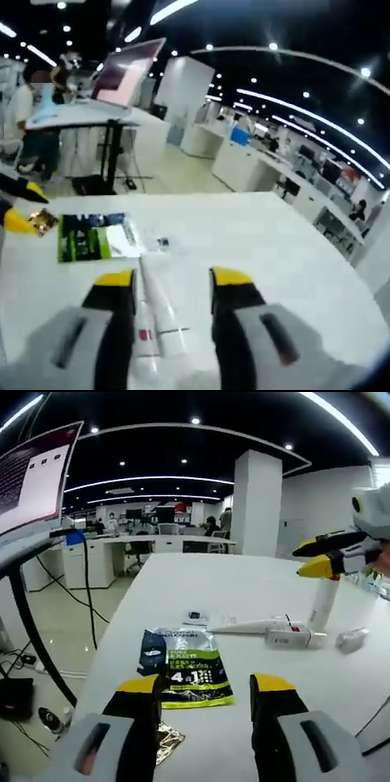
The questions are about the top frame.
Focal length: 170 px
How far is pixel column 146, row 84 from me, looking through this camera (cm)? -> Depth: 406.9 centimeters.
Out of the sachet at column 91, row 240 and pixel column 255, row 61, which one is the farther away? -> Pixel column 255, row 61 is farther.
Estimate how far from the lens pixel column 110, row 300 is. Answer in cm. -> It's 6.2 centimeters away.
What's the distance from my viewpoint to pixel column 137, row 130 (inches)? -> Roughly 65.3 inches.
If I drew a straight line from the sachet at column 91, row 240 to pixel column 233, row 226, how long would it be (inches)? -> Straight line: 14.5 inches.
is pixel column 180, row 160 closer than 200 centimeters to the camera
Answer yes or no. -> no
